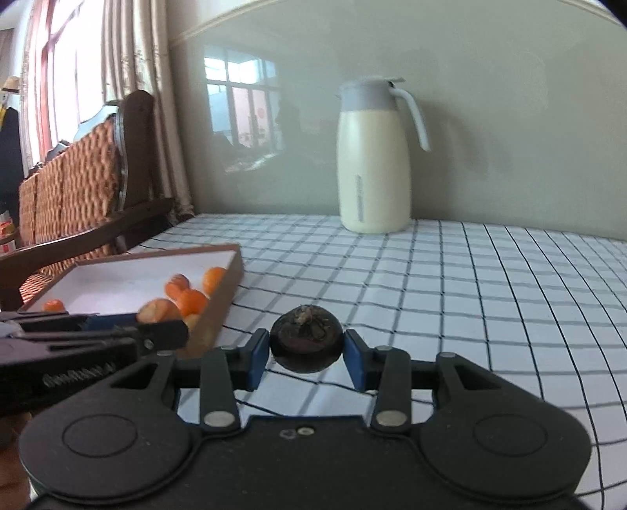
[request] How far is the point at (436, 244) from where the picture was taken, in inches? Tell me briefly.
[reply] From the lens, the point at (436, 244) is about 17.2 in away.
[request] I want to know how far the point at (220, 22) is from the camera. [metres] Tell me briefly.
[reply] Looking through the camera, the point at (220, 22) is about 0.544 m away.
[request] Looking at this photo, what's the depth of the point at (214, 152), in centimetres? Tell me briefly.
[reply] The depth of the point at (214, 152) is 71.8 cm.
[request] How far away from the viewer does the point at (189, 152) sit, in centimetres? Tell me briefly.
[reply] The point at (189, 152) appears at a camera distance of 74.8 cm.
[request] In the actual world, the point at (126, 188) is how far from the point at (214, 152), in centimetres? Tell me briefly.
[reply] Measured in 3D, the distance from the point at (126, 188) to the point at (214, 152) is 25.8 cm.
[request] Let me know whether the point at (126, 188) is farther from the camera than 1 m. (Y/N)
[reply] N
